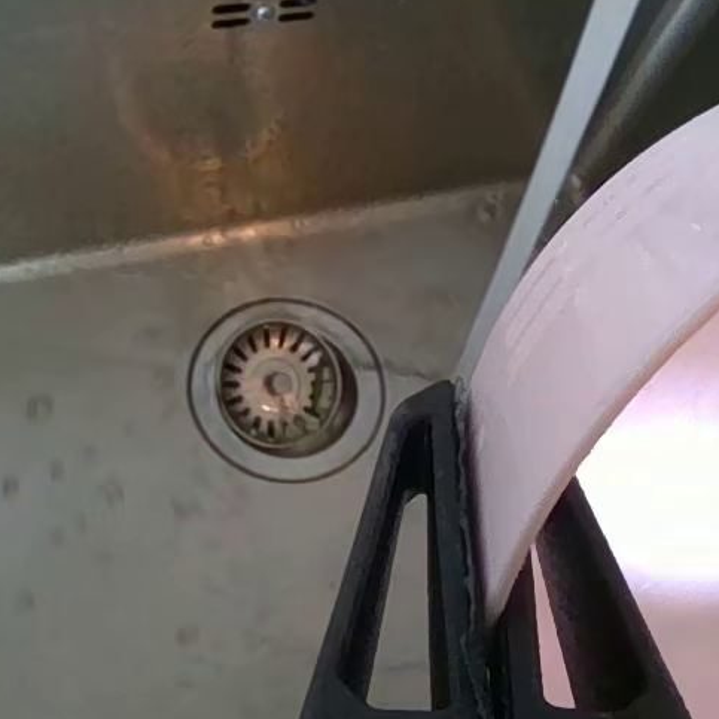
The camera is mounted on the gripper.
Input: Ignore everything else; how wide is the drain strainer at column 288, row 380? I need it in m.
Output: That'd be about 0.116 metres.
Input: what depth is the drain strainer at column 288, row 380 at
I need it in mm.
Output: Its depth is about 585 millimetres.
